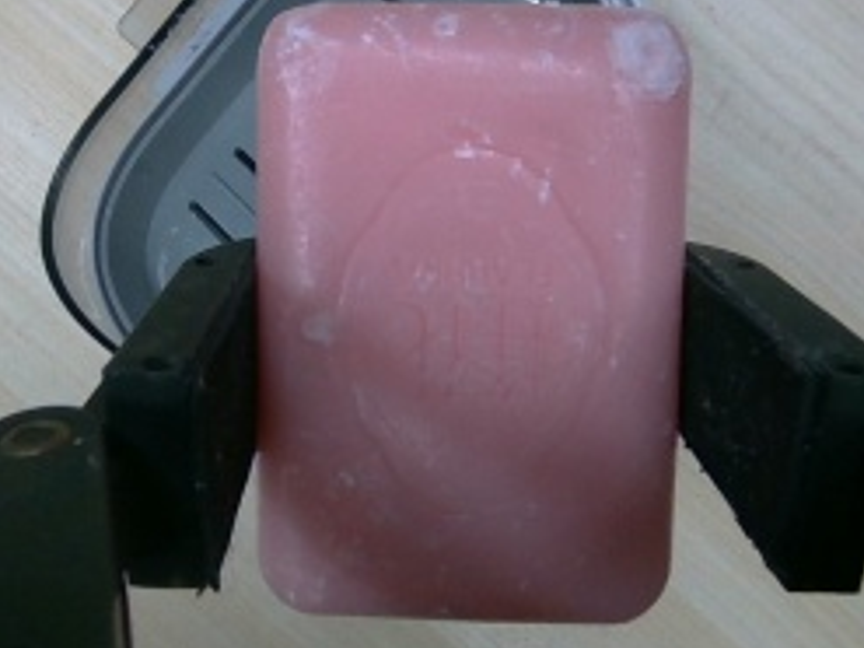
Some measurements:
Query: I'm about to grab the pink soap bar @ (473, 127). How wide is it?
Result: 0.048 meters
